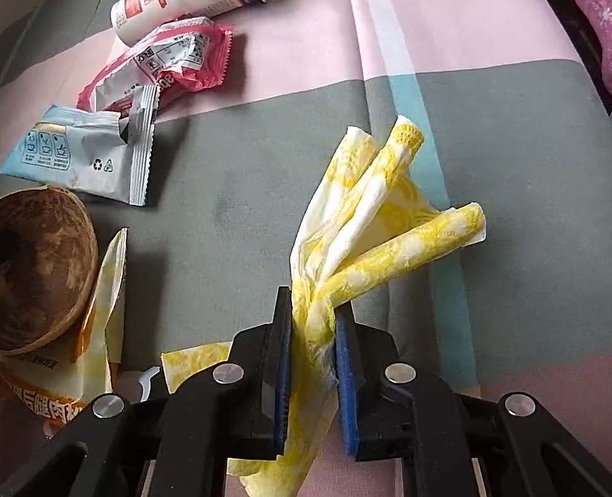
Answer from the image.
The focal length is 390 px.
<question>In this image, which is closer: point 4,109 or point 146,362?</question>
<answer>Between point 4,109 and point 146,362, the lens is nearest to point 146,362.</answer>
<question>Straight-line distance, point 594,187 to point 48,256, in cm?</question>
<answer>From point 594,187 to point 48,256 it is 30.4 centimetres.</answer>
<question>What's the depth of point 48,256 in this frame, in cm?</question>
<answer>Along the camera's viewing axis, point 48,256 is 20.2 centimetres out.</answer>
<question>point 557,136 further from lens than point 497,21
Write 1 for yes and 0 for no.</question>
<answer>0</answer>
